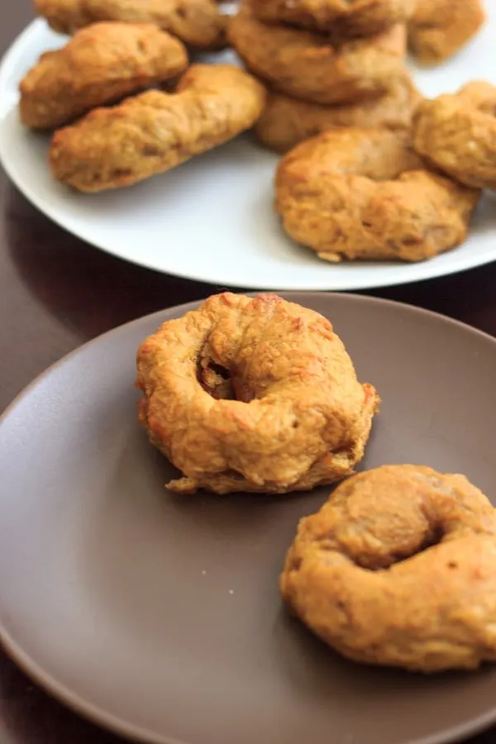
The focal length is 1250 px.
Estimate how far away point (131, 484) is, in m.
0.453
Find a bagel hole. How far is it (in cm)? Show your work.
Pixel: (397, 555)
Endpoints: (355, 565), (441, 538)
Span in the image = √((441 − 355)² + (565 − 538)²) = 90 px
Real span ≈ 2.9 cm
Depth = focal length × real span / span in the image = 1250 × 2.9 / 90 = 40.3 cm
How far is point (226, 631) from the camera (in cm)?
40.8
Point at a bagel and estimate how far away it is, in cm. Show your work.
Pixel: (254, 397)
Endpoints: (138, 367), (369, 428)
Span in the image = √((369 − 138)² + (428 − 367)²) = 239 px
Real span ≈ 8.6 cm
Depth = focal length × real span / span in the image = 1250 × 8.6 / 239 = 45.0 cm
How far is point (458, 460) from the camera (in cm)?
45.3
